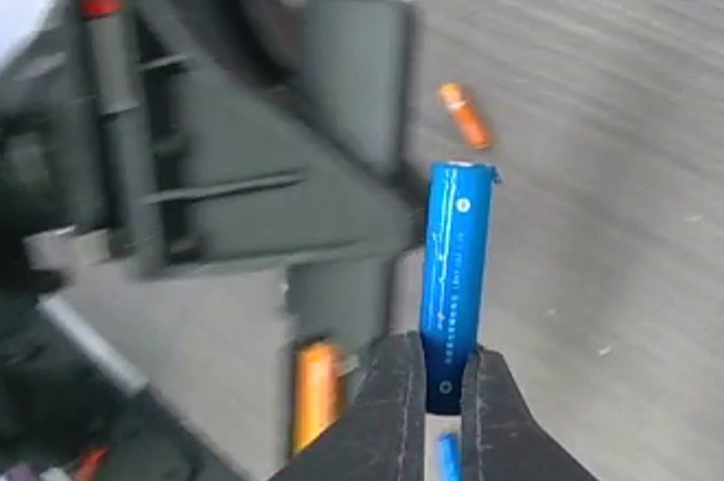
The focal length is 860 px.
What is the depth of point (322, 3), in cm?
23.9
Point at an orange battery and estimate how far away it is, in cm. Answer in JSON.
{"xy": [456, 95], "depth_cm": 47.1}
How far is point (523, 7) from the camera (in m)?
0.475
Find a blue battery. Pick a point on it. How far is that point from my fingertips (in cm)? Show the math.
Where the fingertips would meet: at (446, 360), depth ~ 14.9 cm
Blue battery: at (462, 186), depth ~ 13.5 cm
Ahead = object depth - fingertip depth = 13.5 - 14.9 = -1.4 cm
Right of the fingertips ~ 0.3 cm
Down from the fingertips ~ -2.9 cm
Total distance = sqrt(ahead**2 + right**2 + down**2) = sqrt((-1.4)**2 + 0.3**2 + (-2.9)**2) = 3.2 cm
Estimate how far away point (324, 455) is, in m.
0.093
